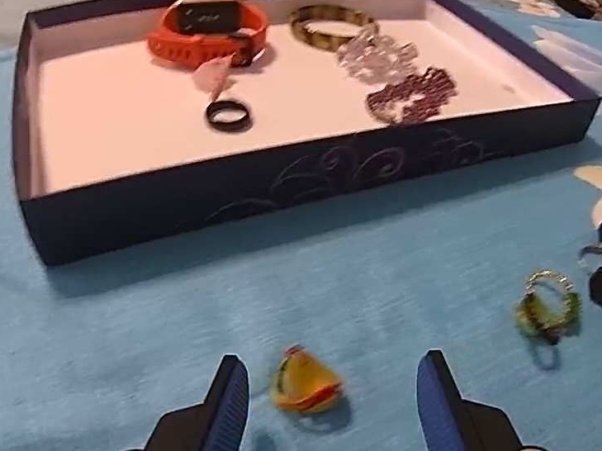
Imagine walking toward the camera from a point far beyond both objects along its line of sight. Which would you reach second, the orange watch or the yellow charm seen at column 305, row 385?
the yellow charm
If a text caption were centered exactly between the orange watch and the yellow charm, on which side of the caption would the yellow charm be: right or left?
right
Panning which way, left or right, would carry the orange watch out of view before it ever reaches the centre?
right
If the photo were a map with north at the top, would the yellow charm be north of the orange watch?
no
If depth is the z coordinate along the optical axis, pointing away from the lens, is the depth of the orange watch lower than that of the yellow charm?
no
